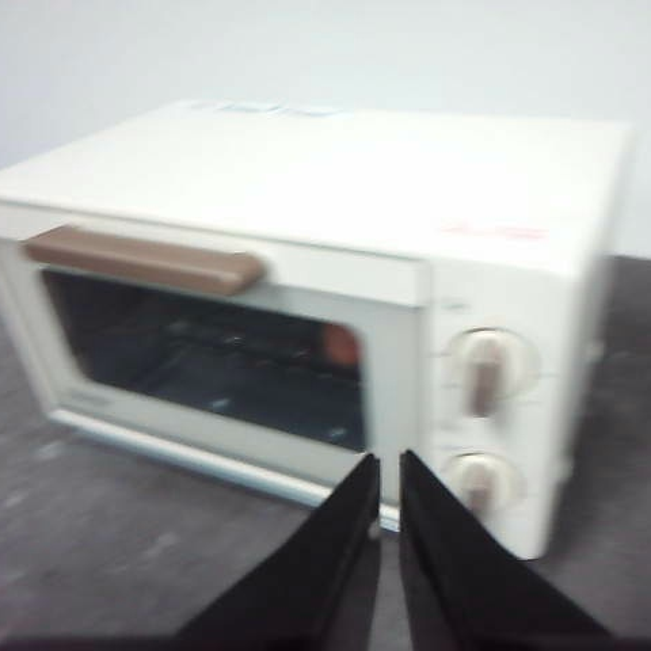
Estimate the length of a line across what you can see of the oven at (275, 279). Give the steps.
Real span ≈ 26.7 cm
Edges: (240, 484), (304, 111)
Span in pixels = √((304 − 240)² + (484 − 111)²) = 378 px
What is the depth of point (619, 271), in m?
0.65
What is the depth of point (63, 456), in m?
0.46
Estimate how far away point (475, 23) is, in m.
0.60
